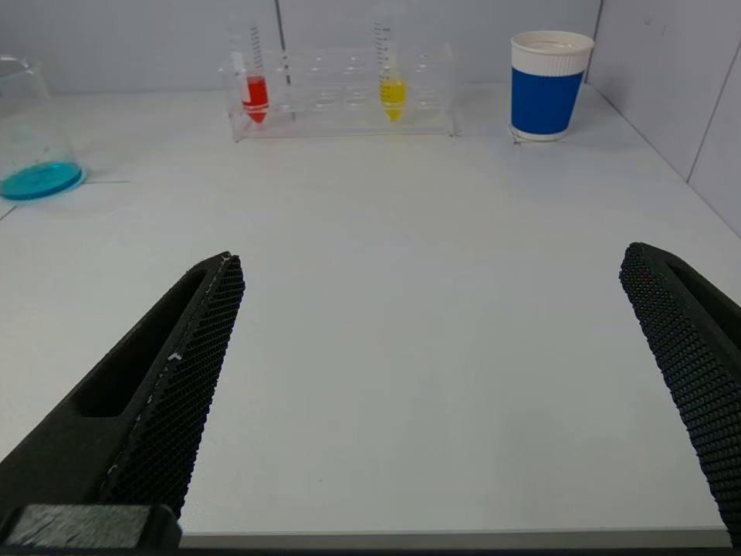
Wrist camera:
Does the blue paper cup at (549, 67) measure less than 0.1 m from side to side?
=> yes
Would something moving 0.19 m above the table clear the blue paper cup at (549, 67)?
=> yes
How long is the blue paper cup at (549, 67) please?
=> 0.108 m
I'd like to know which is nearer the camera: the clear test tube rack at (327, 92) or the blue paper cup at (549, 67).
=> the blue paper cup
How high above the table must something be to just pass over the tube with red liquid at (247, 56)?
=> 0.097 m
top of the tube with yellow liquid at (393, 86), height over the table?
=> 0.077 m
